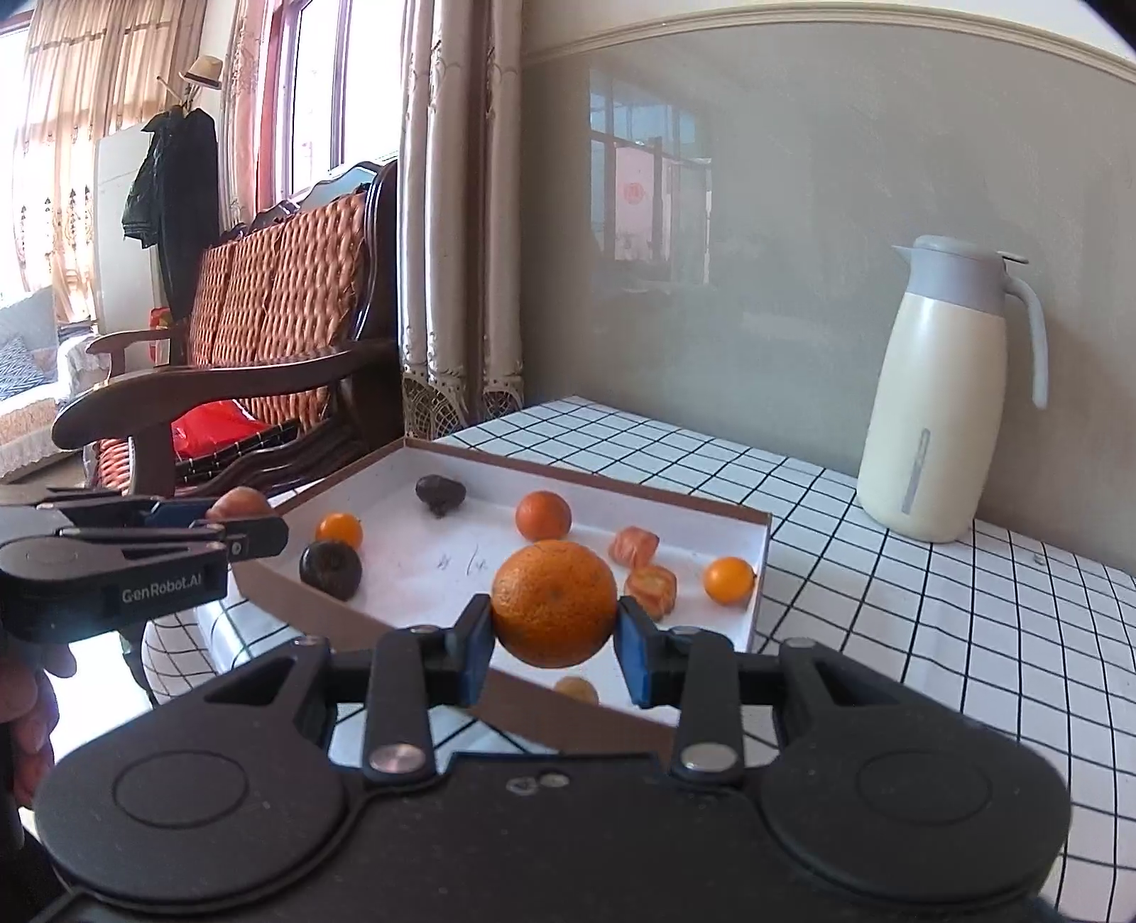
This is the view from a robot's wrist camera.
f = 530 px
1. Can you estimate how wide the orange located at 554,591 actually is?
1.3 inches
2. Ranking the cream thermos jug located at 936,414 and the orange located at 554,591 by distance from the camera, which comes out farther?
the cream thermos jug
